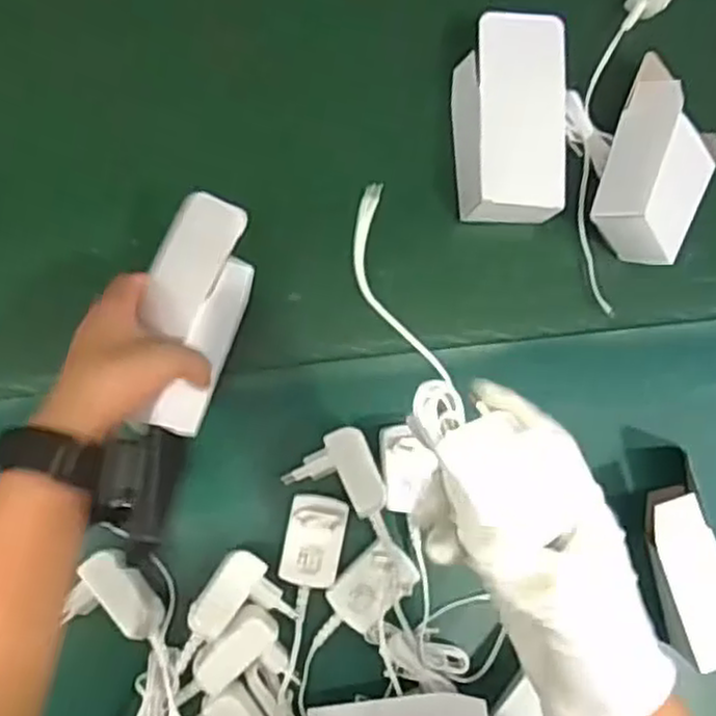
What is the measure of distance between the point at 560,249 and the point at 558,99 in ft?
0.354

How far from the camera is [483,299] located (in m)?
0.589

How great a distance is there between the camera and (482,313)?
0.588 metres

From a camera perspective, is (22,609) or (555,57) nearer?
(22,609)

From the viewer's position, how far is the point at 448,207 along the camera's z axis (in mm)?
602

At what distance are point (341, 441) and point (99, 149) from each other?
27.6 cm

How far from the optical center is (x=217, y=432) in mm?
542

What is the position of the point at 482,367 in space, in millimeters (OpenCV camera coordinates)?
(94, 7, 582)

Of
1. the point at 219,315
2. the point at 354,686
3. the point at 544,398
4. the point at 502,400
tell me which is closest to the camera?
the point at 502,400

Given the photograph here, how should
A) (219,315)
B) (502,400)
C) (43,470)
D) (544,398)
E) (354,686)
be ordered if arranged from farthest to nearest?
(544,398)
(354,686)
(219,315)
(43,470)
(502,400)

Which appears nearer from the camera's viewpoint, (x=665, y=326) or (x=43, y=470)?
(x=43, y=470)

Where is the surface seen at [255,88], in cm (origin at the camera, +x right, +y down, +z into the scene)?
(-8.0, -21.0, 61.9)

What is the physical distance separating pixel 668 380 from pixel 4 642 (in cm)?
48.3

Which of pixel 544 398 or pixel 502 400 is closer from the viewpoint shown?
pixel 502 400

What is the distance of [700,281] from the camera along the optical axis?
1.983ft

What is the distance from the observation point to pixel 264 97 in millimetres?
620

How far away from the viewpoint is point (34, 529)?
1.171 ft

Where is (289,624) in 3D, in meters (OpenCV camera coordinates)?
(-0.047, 0.184, 0.528)

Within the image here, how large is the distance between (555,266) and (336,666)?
334 mm

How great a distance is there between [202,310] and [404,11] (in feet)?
1.057

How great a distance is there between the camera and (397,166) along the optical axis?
612 mm

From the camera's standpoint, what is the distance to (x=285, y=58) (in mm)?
626

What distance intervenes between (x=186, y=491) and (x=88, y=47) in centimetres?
32.7
